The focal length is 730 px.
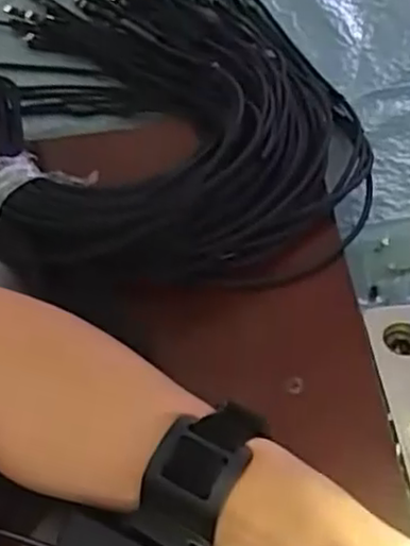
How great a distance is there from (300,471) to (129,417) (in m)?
0.072

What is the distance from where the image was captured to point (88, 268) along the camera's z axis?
1.320ft

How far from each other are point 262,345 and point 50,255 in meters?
0.128

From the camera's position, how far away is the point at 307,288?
426 mm

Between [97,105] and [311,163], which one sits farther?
[97,105]

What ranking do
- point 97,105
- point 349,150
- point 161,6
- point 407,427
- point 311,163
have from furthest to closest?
point 161,6 → point 97,105 → point 349,150 → point 311,163 → point 407,427

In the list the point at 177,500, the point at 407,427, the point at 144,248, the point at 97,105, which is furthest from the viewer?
the point at 97,105

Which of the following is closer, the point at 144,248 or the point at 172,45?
the point at 144,248

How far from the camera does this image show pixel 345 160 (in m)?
0.511

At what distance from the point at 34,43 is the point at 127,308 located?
365 millimetres

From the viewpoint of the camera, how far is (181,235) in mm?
406

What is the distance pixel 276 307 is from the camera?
421 mm

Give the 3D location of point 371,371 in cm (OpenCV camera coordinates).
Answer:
(8.7, 5.1, 38.7)

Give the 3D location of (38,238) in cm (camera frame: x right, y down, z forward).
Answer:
(-9.4, -2.0, 41.3)

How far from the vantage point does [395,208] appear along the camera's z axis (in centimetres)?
50.3

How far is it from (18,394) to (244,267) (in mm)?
169

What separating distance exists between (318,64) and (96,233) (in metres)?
0.309

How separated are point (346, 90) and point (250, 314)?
10.16 inches

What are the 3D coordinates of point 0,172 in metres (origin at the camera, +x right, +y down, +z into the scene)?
(-0.128, -0.063, 0.455)

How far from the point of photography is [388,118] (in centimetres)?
56.6

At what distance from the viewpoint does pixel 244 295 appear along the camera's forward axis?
0.424 meters

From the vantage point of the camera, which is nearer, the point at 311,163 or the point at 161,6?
the point at 311,163

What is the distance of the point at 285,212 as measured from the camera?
0.430m
